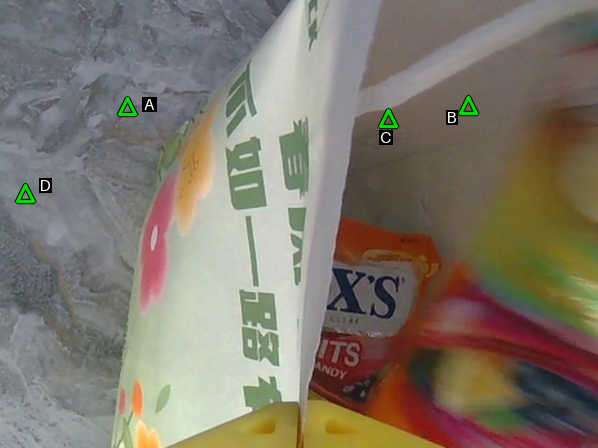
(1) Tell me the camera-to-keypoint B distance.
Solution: Roughly 8.9 in.
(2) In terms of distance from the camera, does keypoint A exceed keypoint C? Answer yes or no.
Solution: yes
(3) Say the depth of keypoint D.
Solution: Roughly 11.5 in from the viewpoint.
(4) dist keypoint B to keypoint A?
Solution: Around 8.5 in, point to point.
